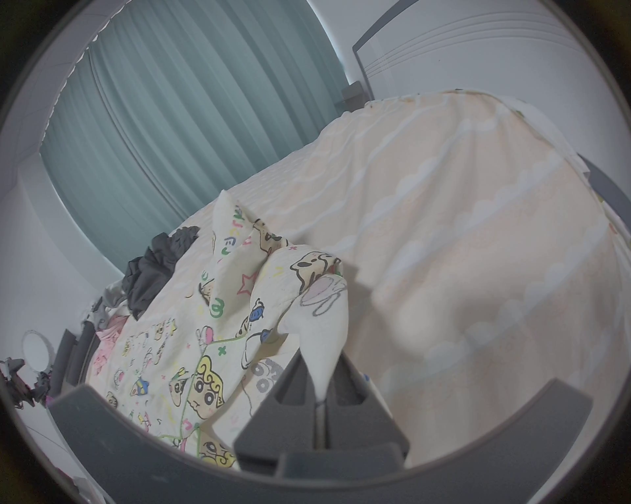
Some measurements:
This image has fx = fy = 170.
Query: Find the depth of the spot at (163, 283).
Options: 39.7 centimeters | 191.0 centimeters | 87.1 centimeters
Result: 39.7 centimeters
Query: What's the length of the vector from the spot at (386, 270) to the spot at (188, 241)?
Options: 43.8 centimeters | 66.8 centimeters
Result: 66.8 centimeters
Query: Determine whether the spot at (386, 270) or the spot at (188, 241) is closer to the camera.
Options: the spot at (188, 241) | the spot at (386, 270)
Result: the spot at (386, 270)
